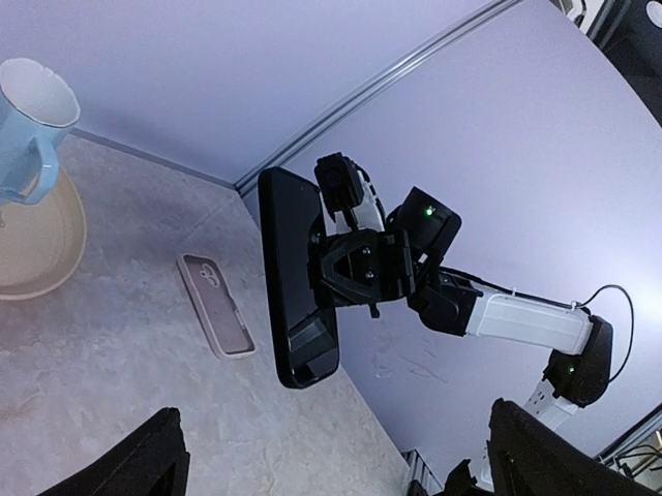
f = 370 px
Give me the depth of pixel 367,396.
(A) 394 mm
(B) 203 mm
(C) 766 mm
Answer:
(C) 766 mm
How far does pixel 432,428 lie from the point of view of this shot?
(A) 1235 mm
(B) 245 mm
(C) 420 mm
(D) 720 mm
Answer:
(D) 720 mm
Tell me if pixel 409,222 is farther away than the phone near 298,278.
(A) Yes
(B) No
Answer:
(A) Yes
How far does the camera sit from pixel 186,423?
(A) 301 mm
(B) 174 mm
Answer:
(A) 301 mm
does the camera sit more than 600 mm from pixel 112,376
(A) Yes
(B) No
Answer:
(B) No
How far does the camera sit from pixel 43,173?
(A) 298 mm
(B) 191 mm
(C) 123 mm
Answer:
(B) 191 mm
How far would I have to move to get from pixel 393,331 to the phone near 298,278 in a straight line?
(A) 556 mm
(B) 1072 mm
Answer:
(A) 556 mm
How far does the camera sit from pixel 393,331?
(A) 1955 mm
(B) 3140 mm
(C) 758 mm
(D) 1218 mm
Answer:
(C) 758 mm
